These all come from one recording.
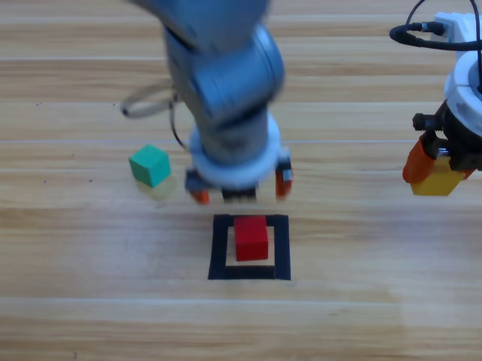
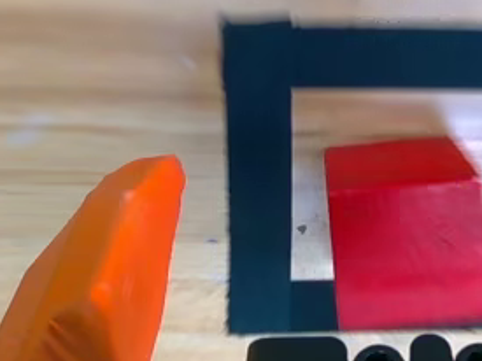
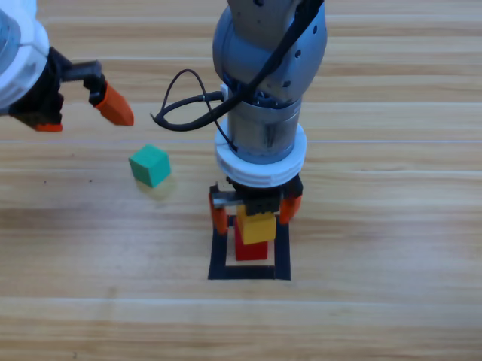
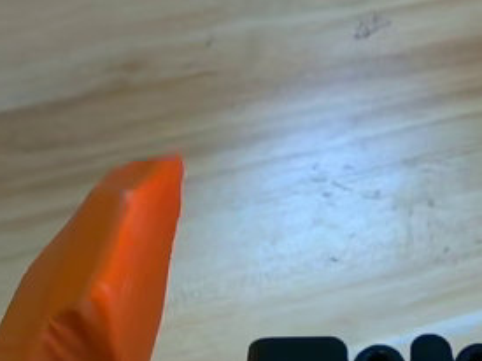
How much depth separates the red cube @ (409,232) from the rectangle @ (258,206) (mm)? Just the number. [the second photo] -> 45
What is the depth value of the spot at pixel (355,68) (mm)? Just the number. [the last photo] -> 302
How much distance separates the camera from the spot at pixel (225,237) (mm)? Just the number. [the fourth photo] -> 313
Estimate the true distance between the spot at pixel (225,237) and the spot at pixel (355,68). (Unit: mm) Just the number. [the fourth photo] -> 94
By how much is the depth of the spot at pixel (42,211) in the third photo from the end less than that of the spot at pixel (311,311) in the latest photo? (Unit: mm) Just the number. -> 97
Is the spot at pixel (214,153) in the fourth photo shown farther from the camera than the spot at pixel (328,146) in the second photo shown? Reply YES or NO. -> YES.
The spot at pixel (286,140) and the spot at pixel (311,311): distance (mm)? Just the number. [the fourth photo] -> 81
